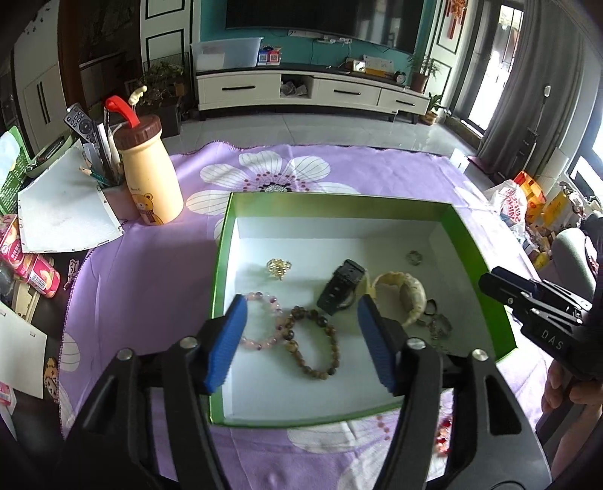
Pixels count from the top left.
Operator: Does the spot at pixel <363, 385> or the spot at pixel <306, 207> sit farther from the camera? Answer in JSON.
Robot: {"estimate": "spot at pixel <306, 207>"}
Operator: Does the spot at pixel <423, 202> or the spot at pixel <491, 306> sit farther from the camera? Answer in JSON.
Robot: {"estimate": "spot at pixel <423, 202>"}
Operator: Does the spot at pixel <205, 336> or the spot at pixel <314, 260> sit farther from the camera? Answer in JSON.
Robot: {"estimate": "spot at pixel <314, 260>"}
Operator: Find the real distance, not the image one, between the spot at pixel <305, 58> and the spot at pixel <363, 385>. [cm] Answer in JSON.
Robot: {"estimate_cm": 212.3}
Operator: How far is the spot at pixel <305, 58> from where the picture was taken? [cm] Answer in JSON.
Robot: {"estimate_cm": 151.6}
